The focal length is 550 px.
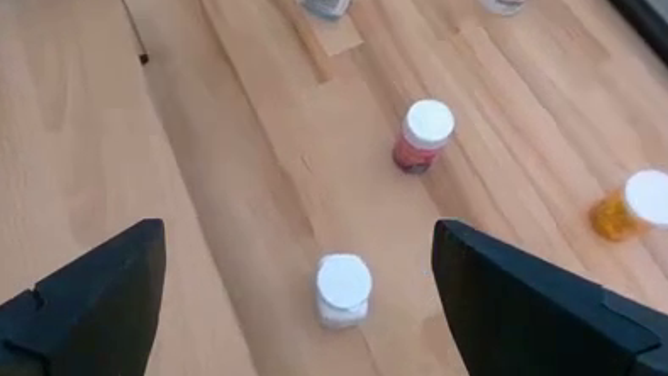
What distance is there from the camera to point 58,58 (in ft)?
1.254

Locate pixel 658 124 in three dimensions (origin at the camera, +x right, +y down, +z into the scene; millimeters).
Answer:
(305, -62, 564)

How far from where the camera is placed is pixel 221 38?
568mm

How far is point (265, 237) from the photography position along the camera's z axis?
498 mm

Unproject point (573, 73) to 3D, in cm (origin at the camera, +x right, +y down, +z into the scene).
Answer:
(23.6, -11.6, 57.8)

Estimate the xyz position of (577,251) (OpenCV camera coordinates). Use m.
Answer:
(0.208, 0.054, 0.516)

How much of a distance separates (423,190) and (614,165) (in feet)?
0.589

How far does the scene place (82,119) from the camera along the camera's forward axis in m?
0.366

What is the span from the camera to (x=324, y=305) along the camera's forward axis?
16.30 inches

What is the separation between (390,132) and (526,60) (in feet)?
0.537

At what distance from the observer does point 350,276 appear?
0.408m

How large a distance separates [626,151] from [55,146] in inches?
19.79

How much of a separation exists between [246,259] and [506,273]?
16.55 inches

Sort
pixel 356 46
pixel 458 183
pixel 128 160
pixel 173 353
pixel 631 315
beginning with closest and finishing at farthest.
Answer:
pixel 631 315
pixel 173 353
pixel 128 160
pixel 458 183
pixel 356 46

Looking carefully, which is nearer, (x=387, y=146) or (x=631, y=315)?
(x=631, y=315)

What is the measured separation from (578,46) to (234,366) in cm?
47.7

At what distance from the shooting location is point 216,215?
1.645 feet

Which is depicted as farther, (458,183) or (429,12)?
(429,12)

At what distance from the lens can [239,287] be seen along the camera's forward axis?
481mm

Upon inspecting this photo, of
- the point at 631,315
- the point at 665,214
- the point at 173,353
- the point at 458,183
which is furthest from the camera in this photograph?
the point at 458,183

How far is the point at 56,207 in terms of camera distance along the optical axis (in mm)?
344

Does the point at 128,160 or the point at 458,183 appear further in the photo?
the point at 458,183

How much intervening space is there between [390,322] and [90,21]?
0.347m
